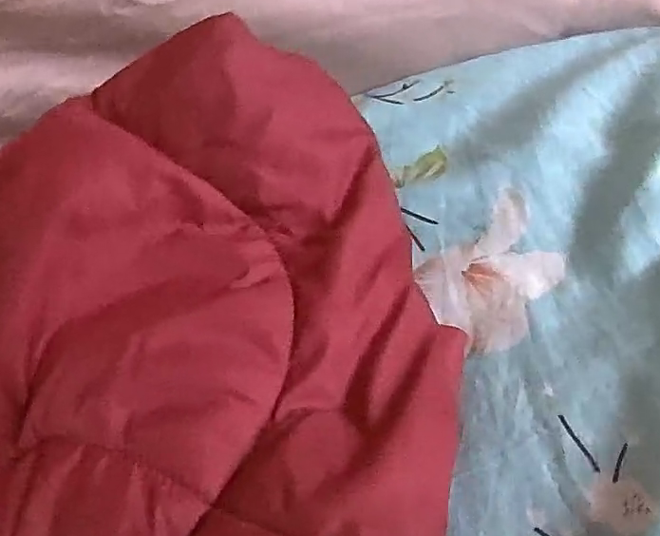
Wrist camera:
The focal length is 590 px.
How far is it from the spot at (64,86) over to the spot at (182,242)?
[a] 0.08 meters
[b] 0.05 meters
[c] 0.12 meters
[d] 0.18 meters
d
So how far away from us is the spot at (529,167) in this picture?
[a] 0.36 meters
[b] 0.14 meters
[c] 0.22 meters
c
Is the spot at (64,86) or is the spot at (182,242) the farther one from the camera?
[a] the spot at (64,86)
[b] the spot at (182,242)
a
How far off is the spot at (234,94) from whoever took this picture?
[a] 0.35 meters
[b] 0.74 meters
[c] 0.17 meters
c
